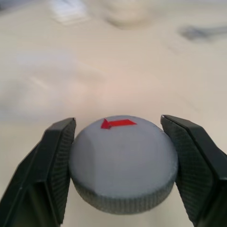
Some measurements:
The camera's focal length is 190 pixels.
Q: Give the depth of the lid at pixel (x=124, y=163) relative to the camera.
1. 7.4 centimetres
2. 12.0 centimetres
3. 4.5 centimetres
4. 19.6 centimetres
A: 1. 7.4 centimetres
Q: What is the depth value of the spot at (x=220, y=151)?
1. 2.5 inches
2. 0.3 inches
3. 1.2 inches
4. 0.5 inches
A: 1. 2.5 inches
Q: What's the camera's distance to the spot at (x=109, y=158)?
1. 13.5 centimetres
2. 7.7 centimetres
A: 2. 7.7 centimetres
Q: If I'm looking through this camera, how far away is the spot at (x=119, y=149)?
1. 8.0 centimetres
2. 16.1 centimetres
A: 1. 8.0 centimetres
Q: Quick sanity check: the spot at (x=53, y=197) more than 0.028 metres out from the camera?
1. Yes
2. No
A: 1. Yes
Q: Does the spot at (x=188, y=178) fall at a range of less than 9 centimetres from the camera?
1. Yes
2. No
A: 1. Yes
